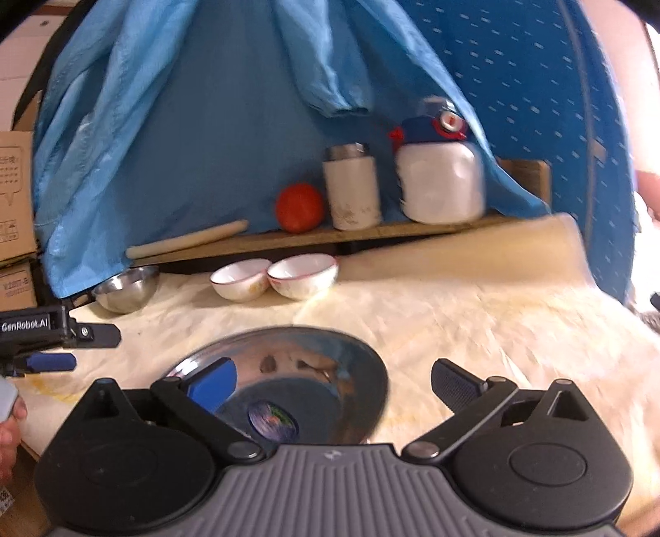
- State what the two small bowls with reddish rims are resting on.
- They are resting on the cream-coloured covering of the work surface.
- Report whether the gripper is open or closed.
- The gripper is open.
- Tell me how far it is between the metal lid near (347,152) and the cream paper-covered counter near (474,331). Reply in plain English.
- Straight-line distance, the metal lid near (347,152) to the cream paper-covered counter near (474,331): 9.8 inches.
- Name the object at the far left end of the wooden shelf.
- It is a pale wooden rolling pin.
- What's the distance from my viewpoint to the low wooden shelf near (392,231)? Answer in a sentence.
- Relative to the camera, the low wooden shelf near (392,231) sits at a depth of 14.6 inches.
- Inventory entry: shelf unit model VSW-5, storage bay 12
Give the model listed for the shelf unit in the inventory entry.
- The shelf unit's model is VSW-5.
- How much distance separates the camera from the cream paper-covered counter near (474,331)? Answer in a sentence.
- The depth of the cream paper-covered counter near (474,331) is 9.2 inches.
